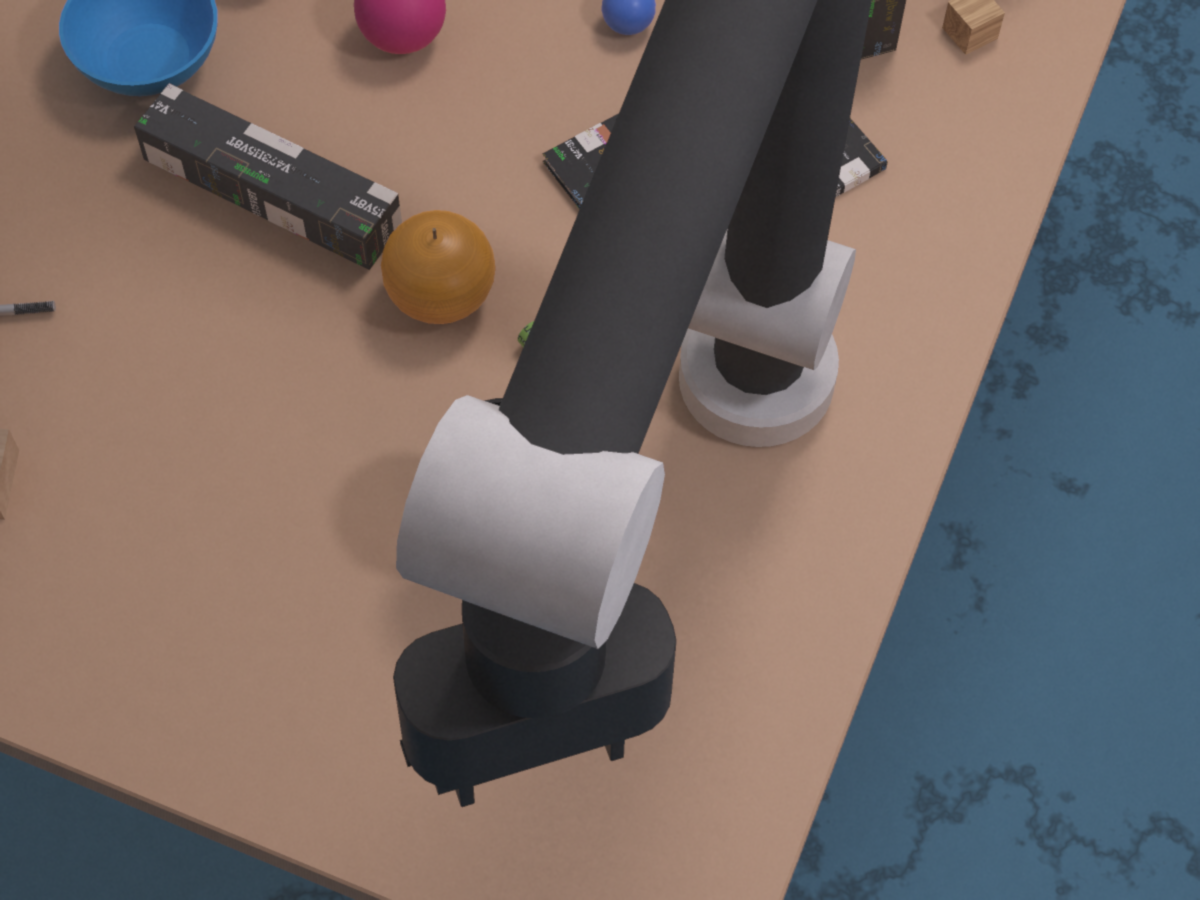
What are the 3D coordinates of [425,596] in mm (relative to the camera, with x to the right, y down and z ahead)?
(-112, 94, 1378)

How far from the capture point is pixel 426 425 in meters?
1.44

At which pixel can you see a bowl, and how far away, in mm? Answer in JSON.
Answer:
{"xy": [138, 41], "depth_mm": 1582}

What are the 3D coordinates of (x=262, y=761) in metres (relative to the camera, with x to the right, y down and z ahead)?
(-0.207, 0.191, 1.326)

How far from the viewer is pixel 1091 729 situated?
2.06m

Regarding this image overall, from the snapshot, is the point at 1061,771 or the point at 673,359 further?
the point at 1061,771

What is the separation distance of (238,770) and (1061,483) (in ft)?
3.67

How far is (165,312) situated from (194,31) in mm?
234

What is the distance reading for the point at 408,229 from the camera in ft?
4.70

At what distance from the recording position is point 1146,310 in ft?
7.50

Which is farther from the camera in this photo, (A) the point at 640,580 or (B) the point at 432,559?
(A) the point at 640,580

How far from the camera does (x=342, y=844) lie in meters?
1.30

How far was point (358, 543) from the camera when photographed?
4.579ft

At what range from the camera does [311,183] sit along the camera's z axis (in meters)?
1.48

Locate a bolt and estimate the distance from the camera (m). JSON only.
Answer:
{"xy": [27, 308], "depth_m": 1.468}

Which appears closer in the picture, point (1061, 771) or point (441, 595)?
point (441, 595)

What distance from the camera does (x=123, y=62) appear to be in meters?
1.57

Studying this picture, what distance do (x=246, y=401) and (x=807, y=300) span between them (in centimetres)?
39.2

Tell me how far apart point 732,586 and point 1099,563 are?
867 millimetres
